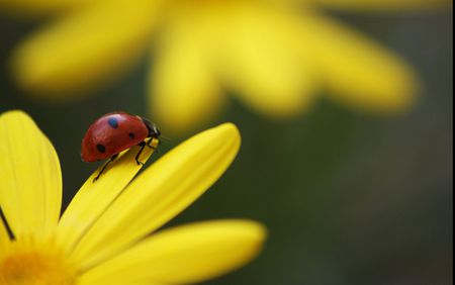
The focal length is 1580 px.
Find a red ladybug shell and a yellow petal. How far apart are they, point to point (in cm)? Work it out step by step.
Red ladybug shell: pixel (112, 135), depth ~ 13.4 cm
Yellow petal: pixel (160, 194), depth ~ 11.9 cm
Gap in the image plane ~ 0.6 cm
Depth gap = 13.4 - 11.9 = 1.5 cm
Total distance = sqrt(gap in the image plane**2 + depth gap**2) = sqrt(0.6**2 + 1.5**2) = 1.6 cm
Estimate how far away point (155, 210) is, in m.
0.119
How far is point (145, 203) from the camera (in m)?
0.119
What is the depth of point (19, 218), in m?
0.126
